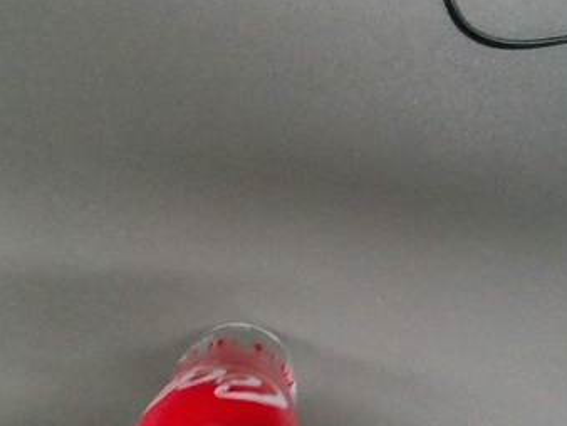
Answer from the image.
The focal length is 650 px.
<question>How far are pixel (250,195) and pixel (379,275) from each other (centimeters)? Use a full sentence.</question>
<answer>As the crow flies, pixel (250,195) to pixel (379,275) is 6.6 cm.</answer>
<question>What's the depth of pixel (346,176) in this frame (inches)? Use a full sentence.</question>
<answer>Pixel (346,176) has a depth from the camera of 11.0 in.</answer>
